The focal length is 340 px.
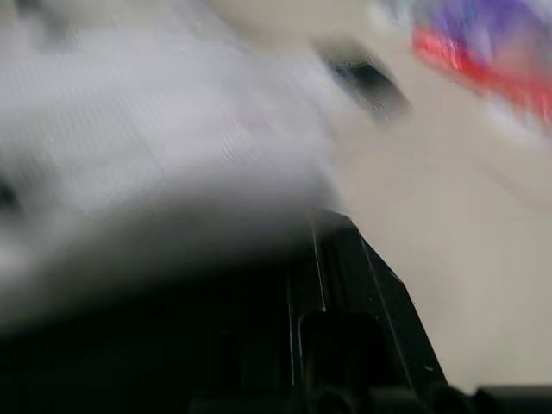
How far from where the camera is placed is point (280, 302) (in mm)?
62

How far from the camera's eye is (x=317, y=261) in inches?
2.67

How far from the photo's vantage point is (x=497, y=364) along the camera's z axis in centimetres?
11.4

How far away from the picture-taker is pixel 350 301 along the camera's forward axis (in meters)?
0.061

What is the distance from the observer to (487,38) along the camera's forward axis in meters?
0.365

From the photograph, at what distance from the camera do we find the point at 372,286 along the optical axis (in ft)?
0.210

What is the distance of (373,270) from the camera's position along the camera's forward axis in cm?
6.7

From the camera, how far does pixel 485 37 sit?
36.5 centimetres
